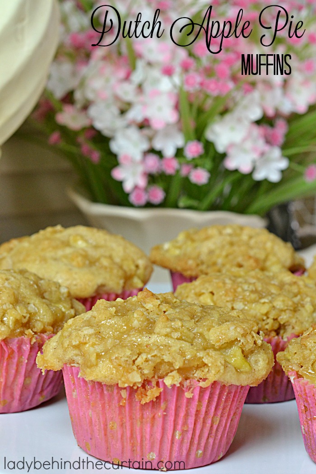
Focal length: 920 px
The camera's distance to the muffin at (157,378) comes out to 340 millimetres.
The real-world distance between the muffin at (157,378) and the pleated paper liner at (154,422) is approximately 19 millimetres.
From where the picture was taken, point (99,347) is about 343 millimetres away.
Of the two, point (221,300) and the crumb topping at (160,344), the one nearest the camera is the crumb topping at (160,344).
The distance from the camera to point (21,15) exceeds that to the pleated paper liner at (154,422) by 90 millimetres.
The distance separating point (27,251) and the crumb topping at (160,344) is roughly 127 millimetres.
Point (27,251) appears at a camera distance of 447 millimetres.
